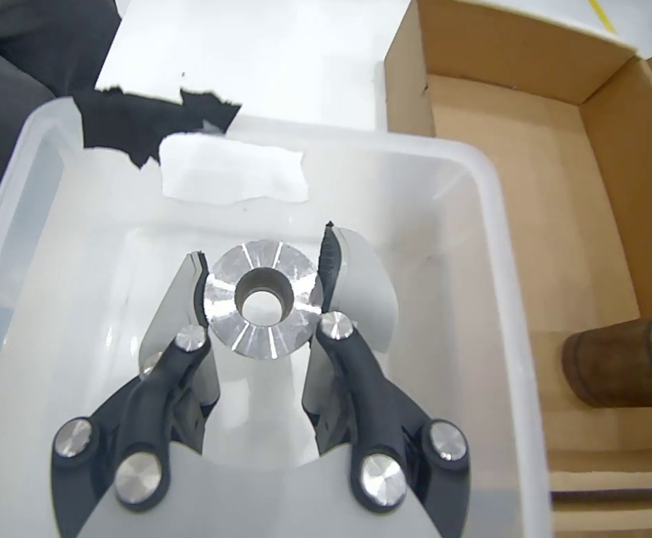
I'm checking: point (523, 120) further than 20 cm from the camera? Yes.
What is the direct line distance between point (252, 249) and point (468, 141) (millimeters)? 252 mm or so.
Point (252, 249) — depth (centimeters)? Point (252, 249) sits about 11.3 cm away.
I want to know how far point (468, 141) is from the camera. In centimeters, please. Looks like 28.9 cm.
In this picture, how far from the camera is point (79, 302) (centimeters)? Estimated at 17.8 cm.
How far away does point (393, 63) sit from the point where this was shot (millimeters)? Roughly 275 mm from the viewpoint.
